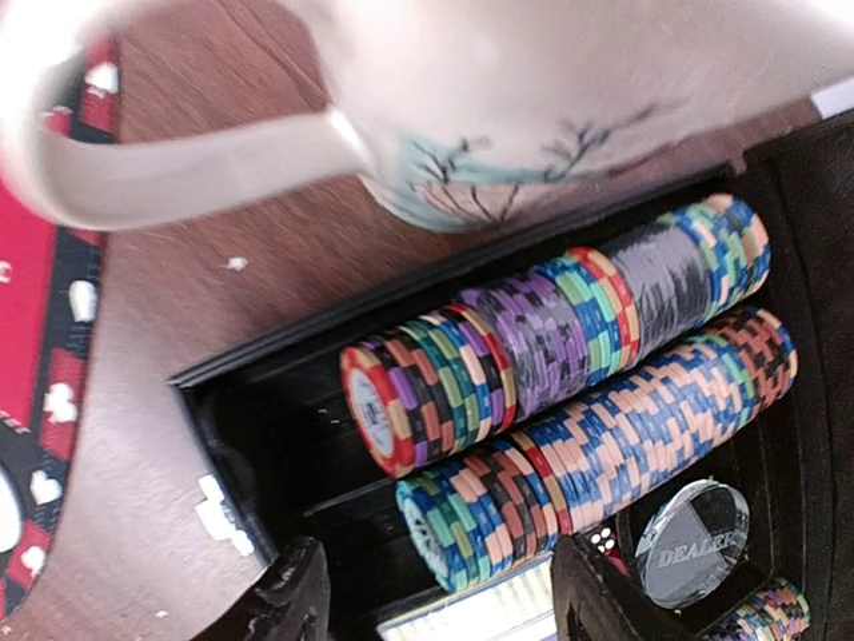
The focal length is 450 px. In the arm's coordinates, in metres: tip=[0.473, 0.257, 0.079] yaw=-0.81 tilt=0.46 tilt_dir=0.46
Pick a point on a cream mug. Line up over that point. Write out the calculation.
Cream mug: pixel (475, 107)
Where the gripper would land: (428, 522)
Gap right in the picture ≈ -0.001 m
Gap up in the picture ≈ 0.078 m
Picture right, in the arm's axes = (cos(yaw), sin(yaw)) = (cos(-0.81), sin(-0.81)) = (0.689, -0.724)
Picture up, in the arm's axes = (-sin(yaw), cos(yaw)) = (0.724, 0.689)
Move = gap right × picture right + gap up × picture up = -0.001 × (0.689, -0.724) + 0.078 × (0.724, 0.689) = (0.056, 0.054) m
Goal = tip + move = (0.473, 0.257) + (0.056, 0.054) = (0.529, 0.311) m
Distance to move = √(0.056² + 0.054²) = 0.078 m
Lined up already (within 0.02 m)? 0.078 ≥ 0.02, so no
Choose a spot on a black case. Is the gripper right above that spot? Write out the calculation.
Black case: pixel (264, 406)
Where the gripper would land: (428, 522)
Gap right in the picture ≈ -0.047 m
Gap up in the picture ≈ 0.029 m
Picture right, in the arm's axes = (cos(yaw), sin(yaw)) = (cos(-0.81), sin(-0.81)) = (0.689, -0.724)
Picture up, in the arm's axes = (-sin(yaw), cos(yaw)) = (0.724, 0.689)
Move = gap right × picture right + gap up × picture up = -0.047 × (0.689, -0.724) + 0.029 × (0.724, 0.689) = (-0.011, 0.054) m
Goal = tip + move = (0.473, 0.257) + (-0.011, 0.054) = (0.462, 0.311) m
Distance to move = √((-0.011)² + 0.054²) = 0.055 m
Lined up (within 0.02 m)? 0.055 ≥ 0.02, so no
